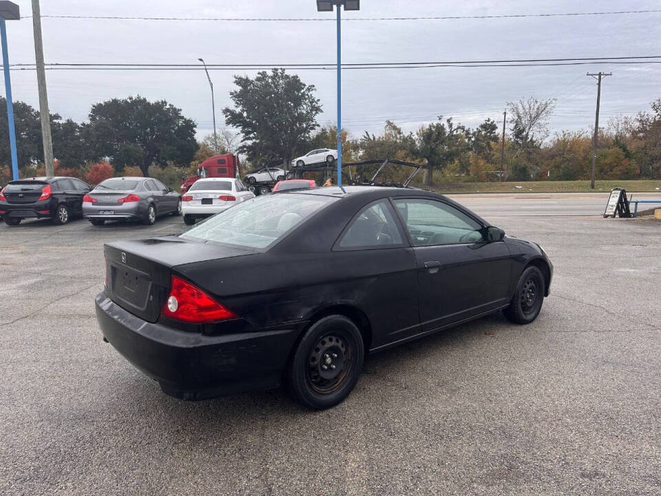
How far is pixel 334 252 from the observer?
3.30 m

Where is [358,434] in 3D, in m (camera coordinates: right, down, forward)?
(0.17, 1.15, 2.95)

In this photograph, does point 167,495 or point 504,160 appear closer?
point 167,495

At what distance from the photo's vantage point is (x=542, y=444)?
9.23ft

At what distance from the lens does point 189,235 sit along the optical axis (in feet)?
12.6

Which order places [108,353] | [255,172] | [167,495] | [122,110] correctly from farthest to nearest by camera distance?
[122,110] → [255,172] → [108,353] → [167,495]

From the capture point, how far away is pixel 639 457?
2.68m

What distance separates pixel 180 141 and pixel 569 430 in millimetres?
59679

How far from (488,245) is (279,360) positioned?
2.47 meters

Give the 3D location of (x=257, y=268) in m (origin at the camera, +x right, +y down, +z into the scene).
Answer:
(-0.45, 0.12, 2.91)

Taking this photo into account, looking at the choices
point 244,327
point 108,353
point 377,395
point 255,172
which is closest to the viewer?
point 244,327

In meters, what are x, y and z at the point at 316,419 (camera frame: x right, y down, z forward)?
(-0.09, 1.12, 3.12)

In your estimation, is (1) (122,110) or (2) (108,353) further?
(1) (122,110)

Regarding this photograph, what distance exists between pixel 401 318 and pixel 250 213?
4.95 ft

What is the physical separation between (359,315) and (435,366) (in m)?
1.01

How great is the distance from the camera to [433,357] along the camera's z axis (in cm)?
415

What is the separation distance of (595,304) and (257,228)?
4.53 m

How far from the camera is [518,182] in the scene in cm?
4975

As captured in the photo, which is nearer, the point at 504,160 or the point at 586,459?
the point at 586,459

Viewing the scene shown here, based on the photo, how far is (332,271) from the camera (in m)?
3.19

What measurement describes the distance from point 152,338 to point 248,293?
619 mm

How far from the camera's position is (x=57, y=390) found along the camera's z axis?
3514 millimetres

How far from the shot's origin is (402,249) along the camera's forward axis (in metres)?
3.72
